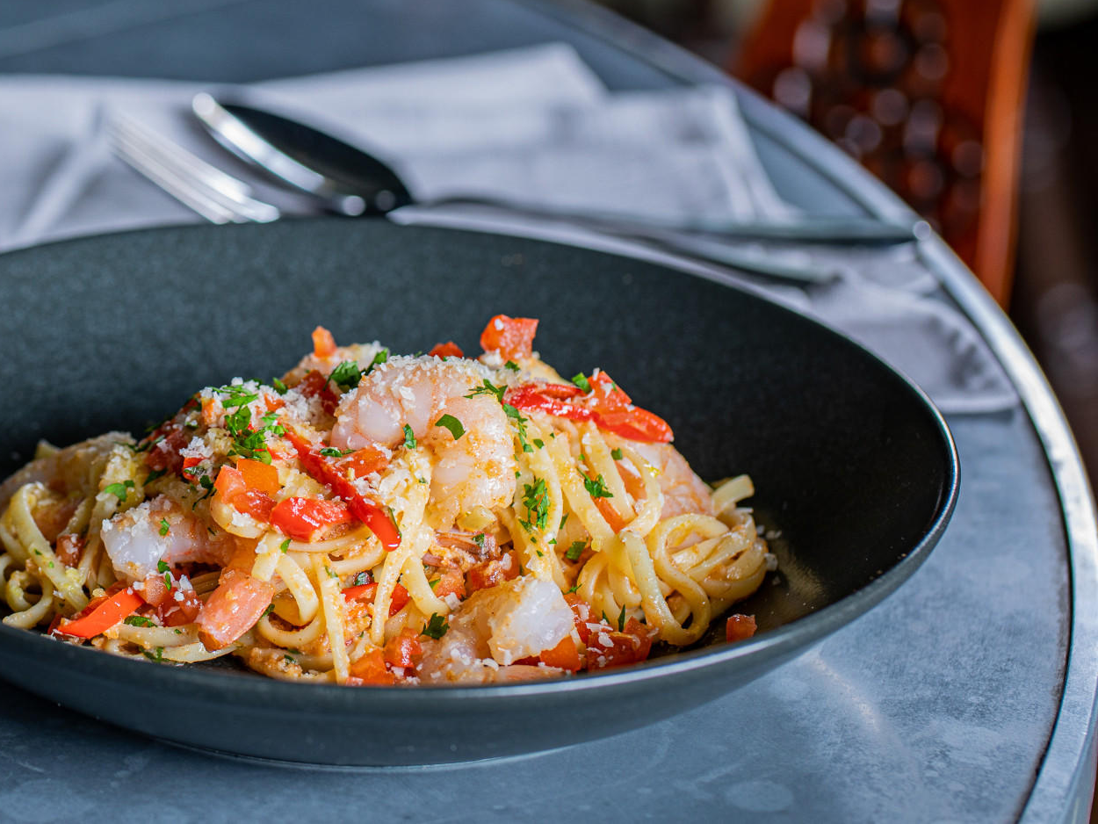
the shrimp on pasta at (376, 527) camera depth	56.8 centimeters
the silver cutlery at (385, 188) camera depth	75.8 centimeters
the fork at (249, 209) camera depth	76.5 centimeters
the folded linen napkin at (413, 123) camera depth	83.5 centimeters
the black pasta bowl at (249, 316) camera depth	68.1 centimeters
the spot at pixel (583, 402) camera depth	60.1 centimeters
